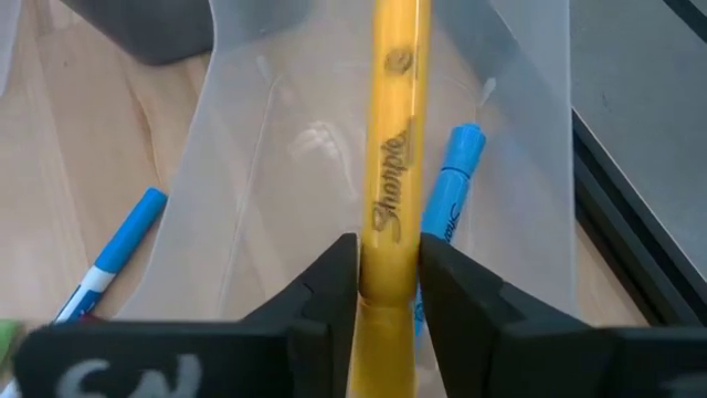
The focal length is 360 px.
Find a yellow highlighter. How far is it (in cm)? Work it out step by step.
Location: (383, 354)
Opposite edges: (365, 197), (421, 200)
Size in pixels = sqrt((421 - 365)^2 + (200 - 197)^2) = 56 px
Real size: about 1.5 cm
Distance = focal length * real size / size in pixels = 360 * 1.5 / 56 = 9.6 cm
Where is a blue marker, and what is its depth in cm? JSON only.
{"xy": [467, 139], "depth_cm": 18.1}
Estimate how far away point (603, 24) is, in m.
1.210
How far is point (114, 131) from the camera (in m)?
0.214
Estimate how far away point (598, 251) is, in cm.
17.9
